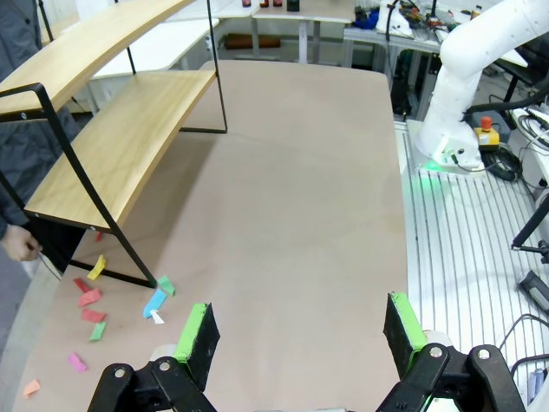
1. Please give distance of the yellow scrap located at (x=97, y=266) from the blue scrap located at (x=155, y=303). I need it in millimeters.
About 139 mm
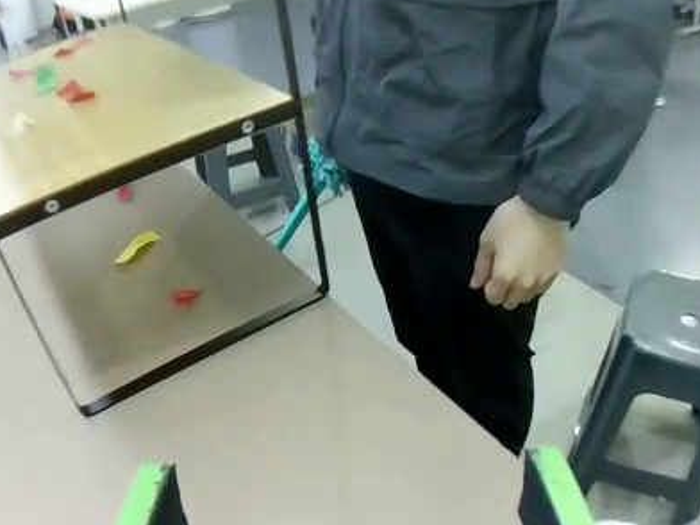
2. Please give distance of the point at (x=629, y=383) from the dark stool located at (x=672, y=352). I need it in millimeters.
About 100 mm
